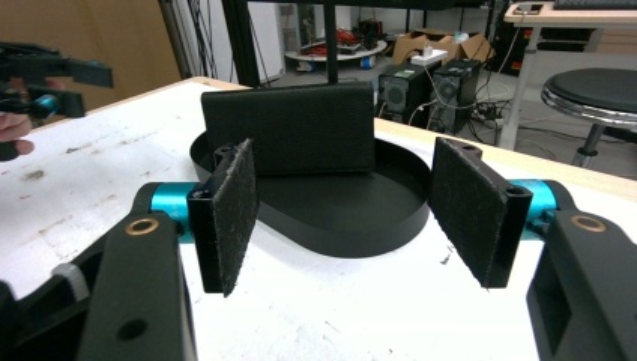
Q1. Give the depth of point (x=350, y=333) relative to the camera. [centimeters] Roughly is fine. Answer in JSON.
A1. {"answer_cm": 21}

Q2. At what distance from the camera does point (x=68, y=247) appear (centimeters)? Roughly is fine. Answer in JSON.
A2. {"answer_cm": 30}

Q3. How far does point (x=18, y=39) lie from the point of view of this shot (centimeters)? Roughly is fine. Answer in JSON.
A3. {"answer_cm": 142}

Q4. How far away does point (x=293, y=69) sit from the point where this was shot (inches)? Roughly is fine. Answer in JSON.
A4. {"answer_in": 117}

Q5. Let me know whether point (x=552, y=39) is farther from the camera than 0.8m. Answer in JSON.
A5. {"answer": true}

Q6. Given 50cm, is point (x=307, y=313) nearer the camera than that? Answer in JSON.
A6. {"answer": true}

